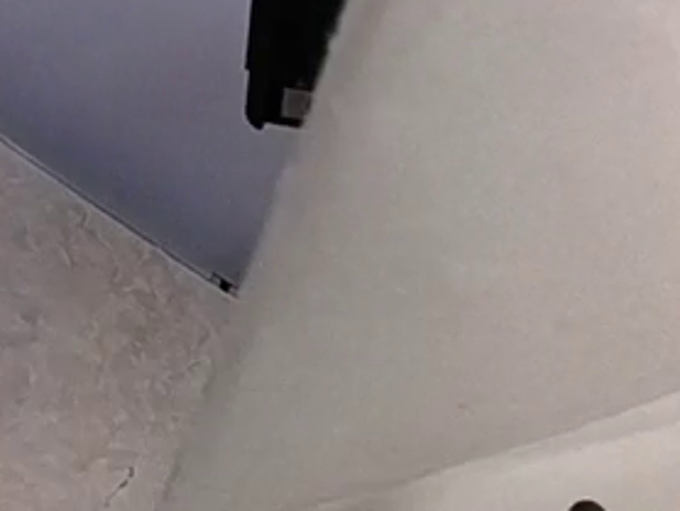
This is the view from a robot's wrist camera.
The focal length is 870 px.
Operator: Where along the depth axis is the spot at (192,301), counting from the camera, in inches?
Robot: 26.8 in.
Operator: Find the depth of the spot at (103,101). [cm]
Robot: 73.5 cm.
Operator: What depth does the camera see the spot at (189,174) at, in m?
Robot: 0.763 m.
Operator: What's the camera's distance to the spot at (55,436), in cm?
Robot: 48.7 cm.
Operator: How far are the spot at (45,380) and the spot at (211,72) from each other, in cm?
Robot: 32.0 cm.
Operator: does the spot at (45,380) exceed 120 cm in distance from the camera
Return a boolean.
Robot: False
